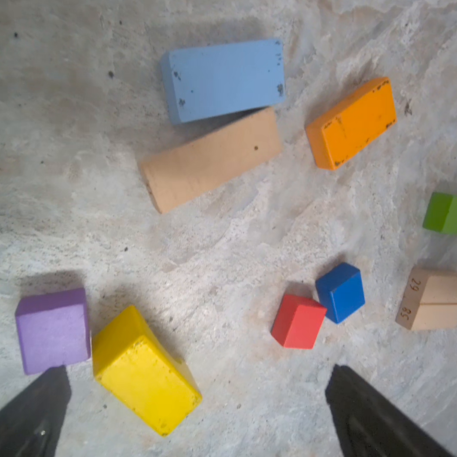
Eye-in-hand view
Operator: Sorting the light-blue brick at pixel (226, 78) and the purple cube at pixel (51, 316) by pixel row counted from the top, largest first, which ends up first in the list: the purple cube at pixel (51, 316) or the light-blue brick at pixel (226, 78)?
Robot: the purple cube
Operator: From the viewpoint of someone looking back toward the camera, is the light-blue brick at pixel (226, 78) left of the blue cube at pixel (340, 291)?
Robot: no
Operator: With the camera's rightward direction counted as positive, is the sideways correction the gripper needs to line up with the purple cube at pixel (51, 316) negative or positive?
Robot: negative
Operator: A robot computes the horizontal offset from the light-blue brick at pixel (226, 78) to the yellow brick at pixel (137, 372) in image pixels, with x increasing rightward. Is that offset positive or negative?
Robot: negative
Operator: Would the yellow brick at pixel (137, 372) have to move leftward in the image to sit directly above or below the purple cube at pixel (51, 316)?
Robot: yes
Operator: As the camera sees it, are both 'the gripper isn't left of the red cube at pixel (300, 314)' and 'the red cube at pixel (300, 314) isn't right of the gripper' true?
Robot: no
